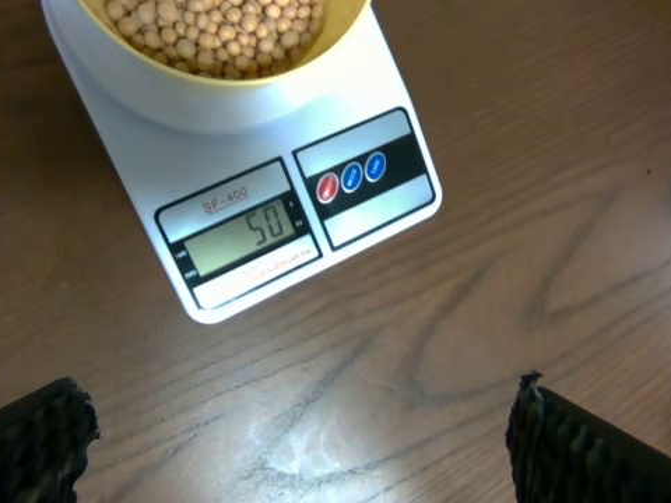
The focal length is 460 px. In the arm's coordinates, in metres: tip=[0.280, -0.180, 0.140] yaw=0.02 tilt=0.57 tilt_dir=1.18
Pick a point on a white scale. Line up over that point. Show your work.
White scale: at (264, 201)
Going straight down, the gripper lands at: (232, 332)
Error right in the image: about 0.012 m
Error up in the image: about 0.066 m
Image right, in the arm's axes = (cos(yaw), sin(yaw)) = (cos(0.02), sin(0.02)) = (1.000, 0.020)
Image up, in the arm's axes = (-sin(yaw), cos(yaw)) = (-0.020, 1.000)
Move = error right * image right + error up * image up = 0.012 * (1.000, 0.020) + 0.066 * (-0.020, 1.000) = (0.011, 0.066) m
Goal = tip + move = (0.280, -0.180) + (0.011, 0.066) = (0.291, -0.114) m
Distance to move = sqrt(0.011^2 + 0.066^2) = 0.067 m
Lined up to begin with (within 0.02 m)? 0.067 >= 0.02, so no
